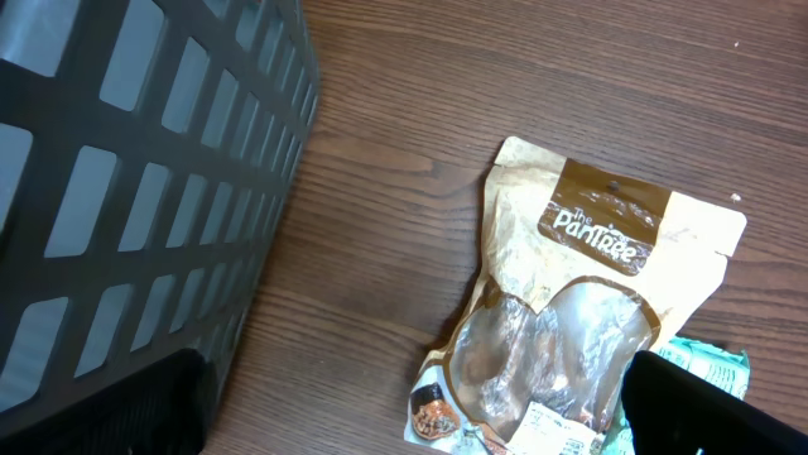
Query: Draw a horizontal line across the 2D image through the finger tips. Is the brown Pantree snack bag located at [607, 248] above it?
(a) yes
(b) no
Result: a
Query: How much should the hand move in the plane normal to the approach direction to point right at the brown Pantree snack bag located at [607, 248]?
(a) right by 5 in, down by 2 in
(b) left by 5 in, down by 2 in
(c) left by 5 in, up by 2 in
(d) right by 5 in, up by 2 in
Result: a
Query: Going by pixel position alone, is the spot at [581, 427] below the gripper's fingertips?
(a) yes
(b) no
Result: a
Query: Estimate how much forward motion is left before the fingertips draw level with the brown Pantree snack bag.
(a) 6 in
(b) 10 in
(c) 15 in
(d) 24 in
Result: a
